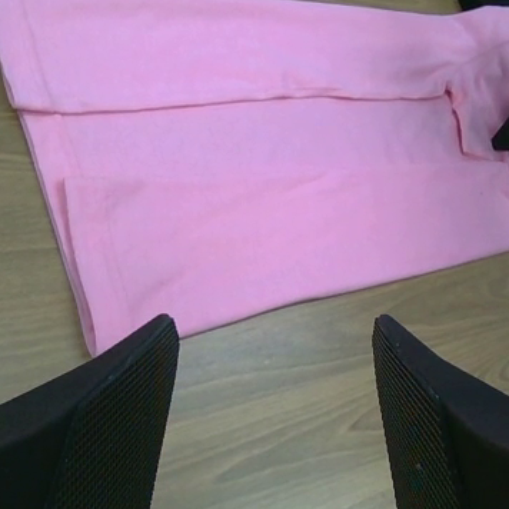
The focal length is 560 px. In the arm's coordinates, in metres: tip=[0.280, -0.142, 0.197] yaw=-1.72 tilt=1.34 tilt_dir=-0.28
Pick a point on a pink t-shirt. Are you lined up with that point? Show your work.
Pink t-shirt: pixel (245, 155)
Spot straight below the gripper: (115, 413)
Gap right in the picture ≈ 0.068 m
Gap up in the picture ≈ 0.183 m
Picture right, in the arm's axes = (cos(yaw), sin(yaw)) = (cos(-1.72), sin(-1.72)) = (-0.149, -0.989)
Picture up, in the arm's axes = (-sin(yaw), cos(yaw)) = (0.989, -0.149)
Move = gap right · picture right + gap up · picture up = 0.068 · (-0.149, -0.989) + 0.183 · (0.989, -0.149) = (0.171, -0.095) m
Goal = tip + move = (0.280, -0.142) + (0.171, -0.095) = (0.451, -0.237) m
Length of the move = √(0.171² + (-0.095)²) = 0.196 m
Lined up (within 0.02 m)? 0.196 ≥ 0.02, so no
